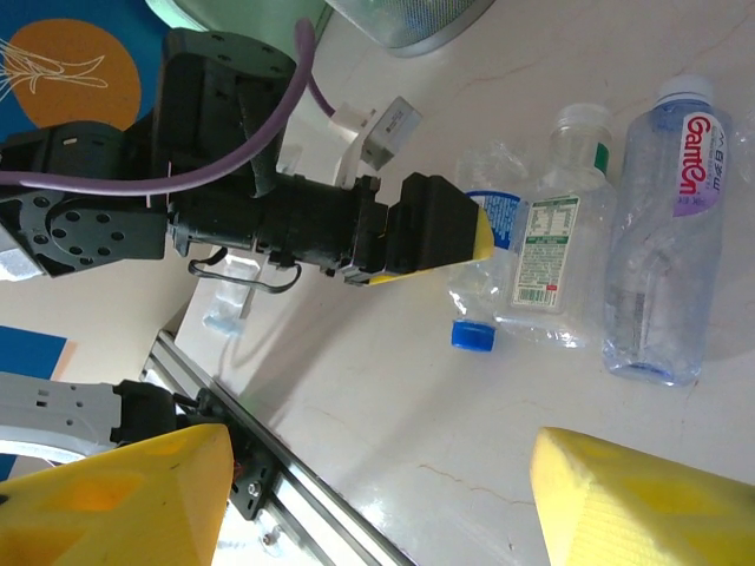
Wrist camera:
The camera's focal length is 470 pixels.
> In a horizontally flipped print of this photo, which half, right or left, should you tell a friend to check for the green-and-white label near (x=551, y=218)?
left
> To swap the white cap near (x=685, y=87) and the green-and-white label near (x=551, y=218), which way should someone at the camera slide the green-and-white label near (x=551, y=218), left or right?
right
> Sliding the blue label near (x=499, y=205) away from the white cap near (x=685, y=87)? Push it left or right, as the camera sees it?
left
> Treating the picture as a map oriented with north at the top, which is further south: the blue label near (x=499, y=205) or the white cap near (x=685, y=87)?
the blue label
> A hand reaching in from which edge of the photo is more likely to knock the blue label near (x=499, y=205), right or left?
right
